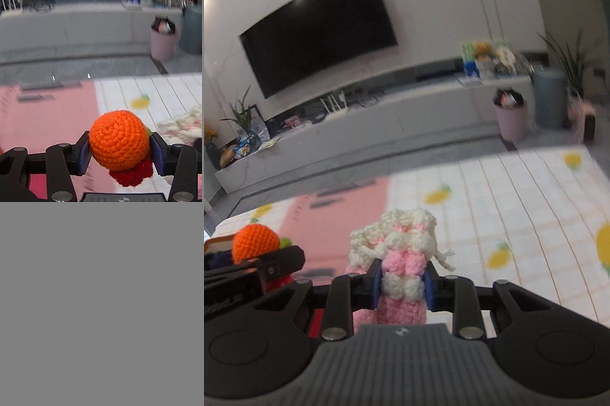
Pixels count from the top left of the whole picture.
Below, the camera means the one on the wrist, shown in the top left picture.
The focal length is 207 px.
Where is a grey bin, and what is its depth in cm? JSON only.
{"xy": [195, 27], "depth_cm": 157.9}
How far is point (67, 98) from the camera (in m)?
0.487
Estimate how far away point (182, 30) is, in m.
1.709
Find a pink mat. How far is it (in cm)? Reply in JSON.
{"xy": [45, 113], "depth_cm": 44.0}
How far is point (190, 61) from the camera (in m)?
1.592
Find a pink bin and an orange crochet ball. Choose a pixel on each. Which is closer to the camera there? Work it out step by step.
Pink bin: at (163, 39), depth ≈ 142.0 cm
Orange crochet ball: at (119, 140), depth ≈ 11.4 cm
Depths: 11.4 < 142.0
Closer to the camera: orange crochet ball
